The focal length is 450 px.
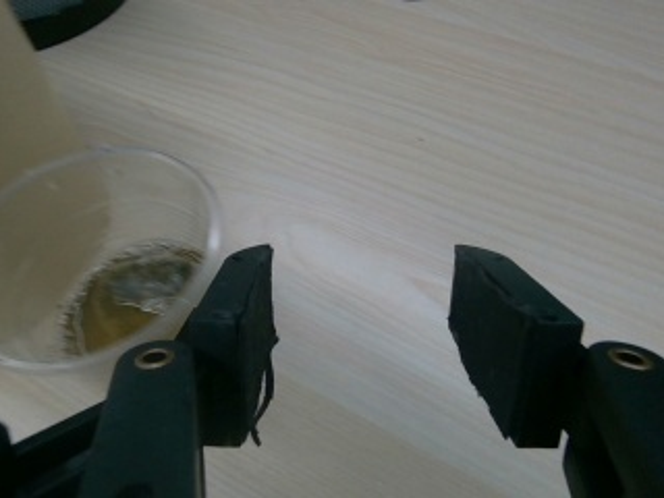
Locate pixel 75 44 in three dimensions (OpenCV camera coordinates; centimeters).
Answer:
(-18.8, -15.0, 32.4)

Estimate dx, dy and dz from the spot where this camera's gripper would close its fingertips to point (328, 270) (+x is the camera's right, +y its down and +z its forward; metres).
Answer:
(-0.008, 0.002, 0.111)

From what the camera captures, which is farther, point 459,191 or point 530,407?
point 459,191

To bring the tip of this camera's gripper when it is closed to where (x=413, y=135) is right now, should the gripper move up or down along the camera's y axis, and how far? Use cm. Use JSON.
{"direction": "up", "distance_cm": 7.7}

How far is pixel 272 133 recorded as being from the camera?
275mm

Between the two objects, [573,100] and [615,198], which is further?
[573,100]

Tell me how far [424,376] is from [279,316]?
0.231 ft

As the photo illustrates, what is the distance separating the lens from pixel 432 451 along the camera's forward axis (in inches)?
7.08

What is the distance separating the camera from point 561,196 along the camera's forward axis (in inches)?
9.90

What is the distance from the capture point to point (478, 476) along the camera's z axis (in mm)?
175

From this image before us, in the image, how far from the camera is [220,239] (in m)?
0.23

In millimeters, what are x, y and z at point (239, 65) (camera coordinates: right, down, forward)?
(-64, -128, 312)

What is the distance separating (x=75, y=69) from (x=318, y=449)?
299mm

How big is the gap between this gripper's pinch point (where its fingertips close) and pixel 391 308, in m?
0.10

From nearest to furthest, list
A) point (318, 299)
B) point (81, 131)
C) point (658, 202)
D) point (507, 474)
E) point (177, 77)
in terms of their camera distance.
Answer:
1. point (507, 474)
2. point (318, 299)
3. point (658, 202)
4. point (81, 131)
5. point (177, 77)

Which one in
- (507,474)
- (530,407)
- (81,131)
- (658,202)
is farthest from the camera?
(81,131)

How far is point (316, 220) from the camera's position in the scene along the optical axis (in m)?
0.24

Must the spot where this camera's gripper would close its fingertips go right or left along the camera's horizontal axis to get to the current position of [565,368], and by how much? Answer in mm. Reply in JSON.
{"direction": "right", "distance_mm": 31}

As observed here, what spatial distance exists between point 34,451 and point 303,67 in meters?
0.29

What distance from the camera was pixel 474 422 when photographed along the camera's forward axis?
0.19 metres

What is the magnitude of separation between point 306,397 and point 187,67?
24.1cm

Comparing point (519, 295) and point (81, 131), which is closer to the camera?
point (519, 295)

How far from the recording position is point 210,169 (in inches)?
10.20

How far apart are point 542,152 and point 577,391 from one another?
0.23 metres

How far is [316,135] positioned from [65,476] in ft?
0.78

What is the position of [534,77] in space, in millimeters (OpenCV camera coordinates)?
(137, -116, 307)

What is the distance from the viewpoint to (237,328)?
73 mm
